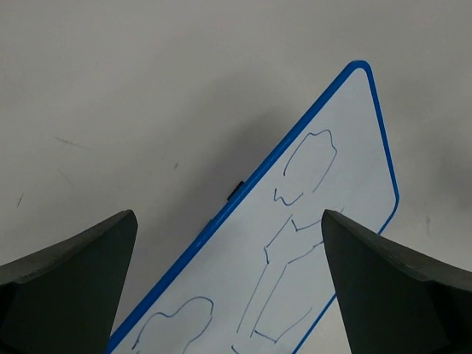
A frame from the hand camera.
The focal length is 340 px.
(1) How far are the gripper fingertips from the thin blue outline drawing @ [167, 316], in centimeters?
Solution: 9.9 cm away.
(2) How far is the whiteboard @ [241, 298] from my fingertips, in centimeters?
Solution: About 12.8 cm.
